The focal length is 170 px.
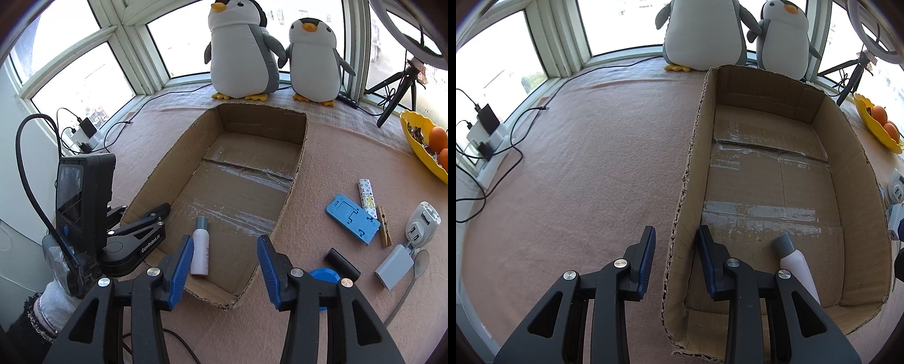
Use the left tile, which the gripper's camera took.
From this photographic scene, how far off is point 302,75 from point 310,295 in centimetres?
40.1

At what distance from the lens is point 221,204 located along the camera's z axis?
237 mm

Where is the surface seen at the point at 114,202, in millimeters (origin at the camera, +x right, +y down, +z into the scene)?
(-227, 16, 301)

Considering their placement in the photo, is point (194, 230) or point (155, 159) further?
point (155, 159)

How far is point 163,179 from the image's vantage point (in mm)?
236

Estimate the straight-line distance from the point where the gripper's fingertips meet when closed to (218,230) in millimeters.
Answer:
90

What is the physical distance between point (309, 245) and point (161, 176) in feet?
0.702

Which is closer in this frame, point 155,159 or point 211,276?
point 211,276

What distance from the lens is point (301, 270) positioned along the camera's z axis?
76mm

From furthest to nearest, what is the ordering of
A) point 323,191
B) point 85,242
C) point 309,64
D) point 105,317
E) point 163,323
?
point 309,64, point 323,191, point 163,323, point 85,242, point 105,317

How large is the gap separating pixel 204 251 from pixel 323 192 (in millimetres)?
176

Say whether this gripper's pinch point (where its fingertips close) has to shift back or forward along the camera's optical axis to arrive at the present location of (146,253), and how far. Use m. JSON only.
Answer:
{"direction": "forward", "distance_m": 0.019}

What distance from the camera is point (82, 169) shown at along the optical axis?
0.315ft

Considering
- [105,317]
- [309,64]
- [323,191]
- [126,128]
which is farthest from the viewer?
[126,128]

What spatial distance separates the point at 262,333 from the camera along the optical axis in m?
0.143

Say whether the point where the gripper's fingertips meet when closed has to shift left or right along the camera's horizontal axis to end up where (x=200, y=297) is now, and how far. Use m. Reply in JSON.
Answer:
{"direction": "left", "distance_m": 0.021}

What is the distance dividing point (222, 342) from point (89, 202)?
19.6 cm

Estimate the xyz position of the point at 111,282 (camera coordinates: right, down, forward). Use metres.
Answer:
(-0.056, 0.043, 0.064)

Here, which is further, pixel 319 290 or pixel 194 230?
pixel 194 230

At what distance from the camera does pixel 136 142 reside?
0.398 metres

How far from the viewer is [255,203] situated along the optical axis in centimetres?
22.6

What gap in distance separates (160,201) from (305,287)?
0.219 metres

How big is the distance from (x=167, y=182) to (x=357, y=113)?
0.433 metres

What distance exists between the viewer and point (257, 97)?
1.204 feet

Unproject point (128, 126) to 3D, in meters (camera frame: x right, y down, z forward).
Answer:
(-0.314, -0.222, 0.470)

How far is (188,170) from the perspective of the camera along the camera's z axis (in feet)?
0.890

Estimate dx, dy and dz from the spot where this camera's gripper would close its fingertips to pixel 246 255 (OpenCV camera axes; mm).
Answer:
(24, 34, 64)
